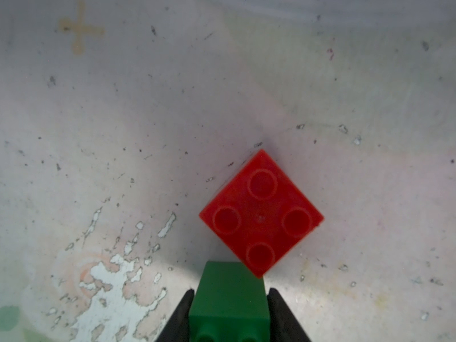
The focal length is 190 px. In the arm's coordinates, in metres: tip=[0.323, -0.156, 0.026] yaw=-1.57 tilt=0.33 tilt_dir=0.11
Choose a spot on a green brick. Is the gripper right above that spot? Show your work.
Green brick: pixel (228, 316)
Spot straight below the gripper: (232, 272)
Error right in the picture: about 0.000 m
Error up in the picture: about 0.011 m, ignoring height (the point only appears below the landing spot because of the viewpoint)
Picture right, in the arm's axes = (cos(yaw), sin(yaw)) = (cos(-1.57), sin(-1.57)) = (0.001, -1.000)
Picture up, in the arm's axes = (-sin(yaw), cos(yaw)) = (1.000, 0.001)
Move = error right * picture right + error up * picture up = 0.000 * (0.001, -1.000) + 0.011 * (1.000, 0.001) = (0.011, 0.000) m
Goal = tip + move = (0.323, -0.156) + (0.011, 0.000) = (0.334, -0.156) m
Length of the move = sqrt(0.011^2 + 0.000^2) = 0.011 m
Lined up (within 0.02 m)? 0.011 < 0.02, so yes
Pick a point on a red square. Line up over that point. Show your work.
Red square: pixel (261, 215)
Spot straight below the gripper: (232, 272)
Error right in the picture: about 0.011 m
Error up in the picture: about 0.043 m
Picture right, in the arm's axes = (cos(yaw), sin(yaw)) = (cos(-1.57), sin(-1.57)) = (0.001, -1.000)
Picture up, in the arm's axes = (-sin(yaw), cos(yaw)) = (1.000, 0.001)
Move = error right * picture right + error up * picture up = 0.011 * (0.001, -1.000) + 0.043 * (1.000, 0.001) = (0.043, -0.011) m
Goal = tip + move = (0.323, -0.156) + (0.043, -0.011) = (0.366, -0.167) m
Length of the move = sqrt(0.043^2 + (-0.011)^2) = 0.044 m
Lined up to begin with (within 0.02 m)? 0.044 >= 0.02, so no
